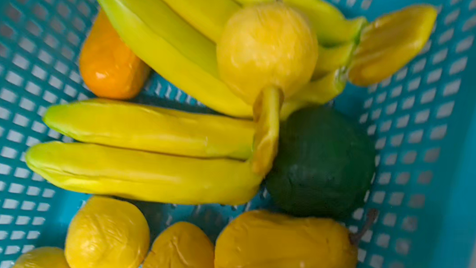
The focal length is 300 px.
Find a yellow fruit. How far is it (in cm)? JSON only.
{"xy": [107, 243], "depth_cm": 18.7}
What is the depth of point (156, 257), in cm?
19.1
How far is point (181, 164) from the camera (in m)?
0.205
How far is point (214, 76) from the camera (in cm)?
20.1
